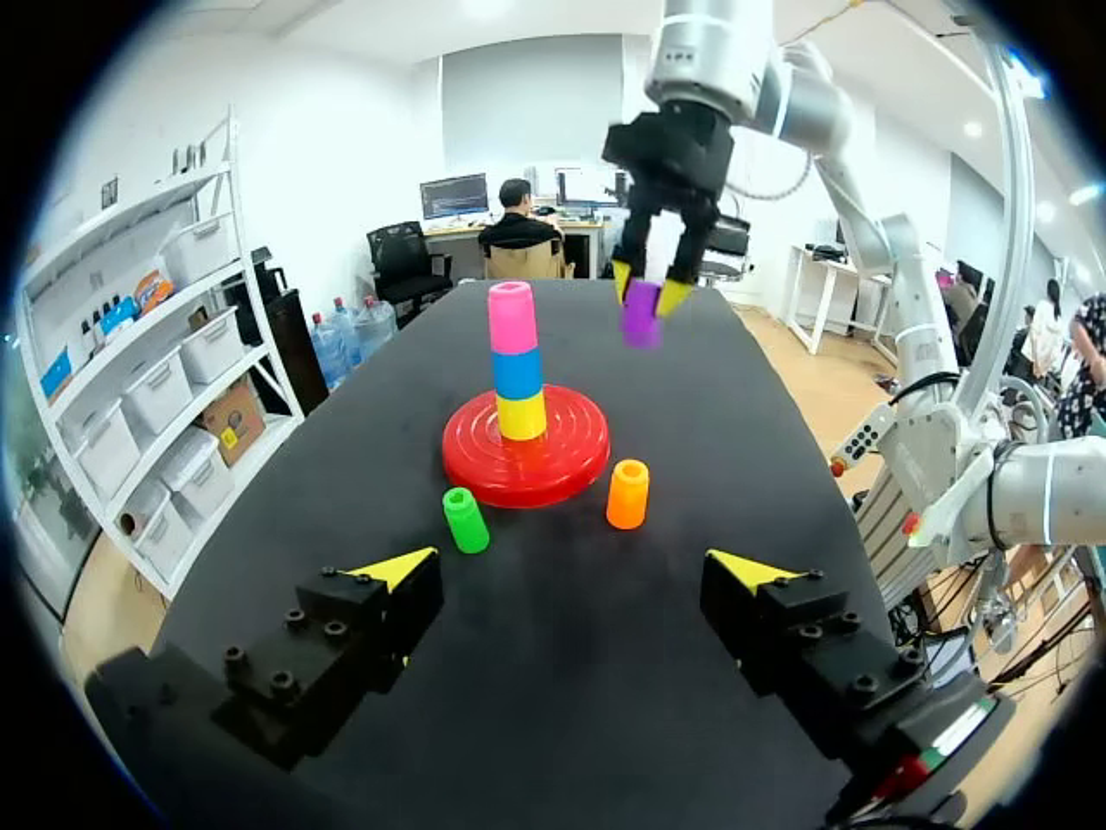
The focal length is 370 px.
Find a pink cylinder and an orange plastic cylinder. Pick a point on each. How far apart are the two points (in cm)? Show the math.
Pink cylinder: at (512, 320), depth ≈ 28.5 cm
Orange plastic cylinder: at (628, 500), depth ≈ 27.4 cm
Gap across the image ≈ 16.9 cm
Depth gap = 28.5 - 27.4 = 1.1 cm
Total distance = √(gap across the image² + depth gap²) = √(16.9² + 1.1²) = 16.9 cm
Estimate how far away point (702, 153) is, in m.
0.191
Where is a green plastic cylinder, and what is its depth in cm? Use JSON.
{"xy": [462, 510], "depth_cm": 24.7}
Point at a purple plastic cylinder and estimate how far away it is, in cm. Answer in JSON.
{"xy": [640, 310], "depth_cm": 29.8}
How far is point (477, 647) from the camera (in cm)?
20.8
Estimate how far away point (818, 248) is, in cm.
210.2
